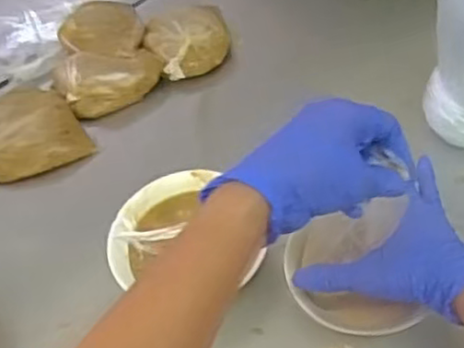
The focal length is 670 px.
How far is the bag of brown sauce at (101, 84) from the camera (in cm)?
75.7
